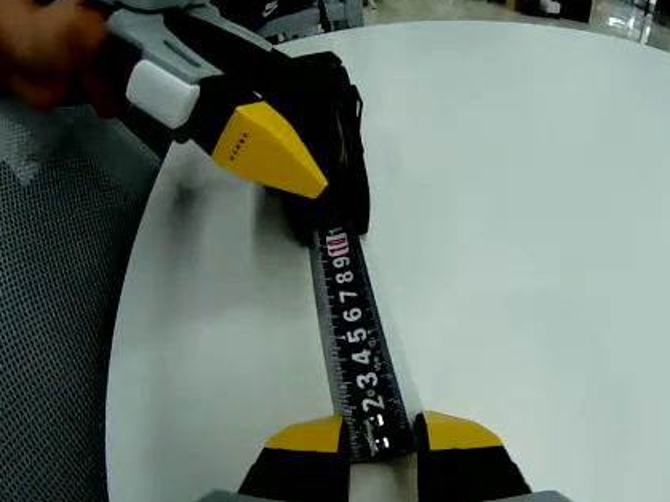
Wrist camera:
How much jaw opening does the tape measure require? I need it in mm. A rough figure will do. Write numbers in words.
Twenty-four millimetres
Depth of the tape measure from the viewer? I need it in mm. A rough figure will do. Write numbers in words.
One hundred twenty millimetres
